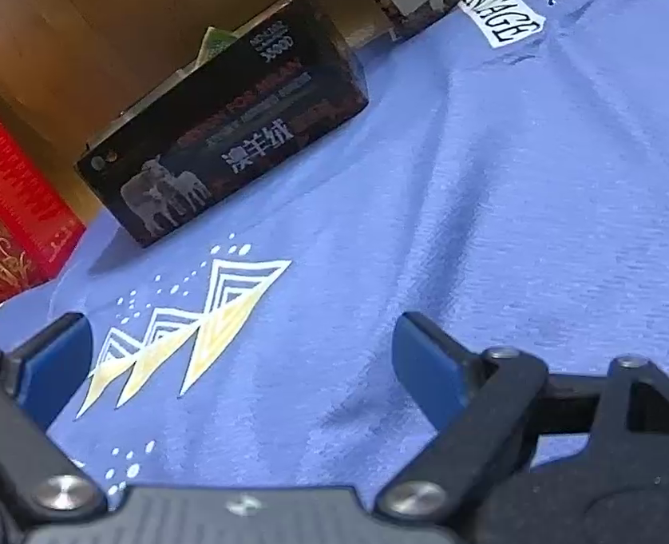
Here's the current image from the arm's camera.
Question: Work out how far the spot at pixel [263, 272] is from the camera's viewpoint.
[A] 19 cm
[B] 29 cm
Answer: B

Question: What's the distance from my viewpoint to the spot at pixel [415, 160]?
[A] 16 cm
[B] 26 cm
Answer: B

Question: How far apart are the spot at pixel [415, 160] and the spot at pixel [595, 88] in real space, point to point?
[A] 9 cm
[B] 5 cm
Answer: A

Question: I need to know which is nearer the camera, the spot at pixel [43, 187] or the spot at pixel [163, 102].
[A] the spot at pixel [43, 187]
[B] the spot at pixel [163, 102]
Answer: B

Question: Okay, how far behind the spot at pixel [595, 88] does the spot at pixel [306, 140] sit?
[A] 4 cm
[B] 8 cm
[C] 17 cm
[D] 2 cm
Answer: C

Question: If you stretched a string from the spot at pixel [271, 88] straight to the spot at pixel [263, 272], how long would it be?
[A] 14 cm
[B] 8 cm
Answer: A

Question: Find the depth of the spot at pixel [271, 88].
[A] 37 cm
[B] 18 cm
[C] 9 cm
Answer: A

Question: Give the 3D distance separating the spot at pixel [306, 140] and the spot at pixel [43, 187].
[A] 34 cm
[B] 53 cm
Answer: A

